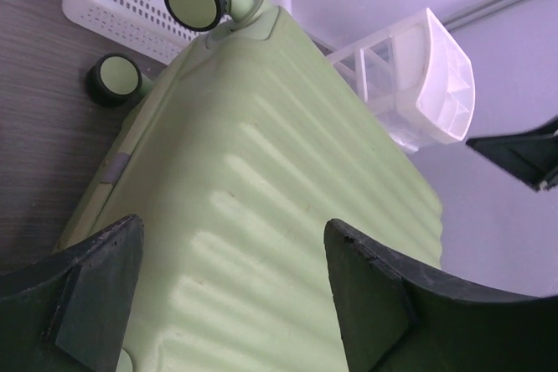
Suppose the black wheel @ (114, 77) got nudged directly toward the luggage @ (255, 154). Would it move to the right or left in the image? Answer: Right
Suppose the robot is aiming for the luggage but is positioned above the black wheel by mistake. To fix this, should it move right or left? Answer: Right
Suppose a lens blur is added that grows stronger with distance from the camera. Which of the black wheel or the luggage would be less blurred? Answer: The luggage
Sorting the black wheel and the luggage by pixel row counted from the top, largest first, which ends up first in the list: the luggage or the black wheel? Answer: The luggage
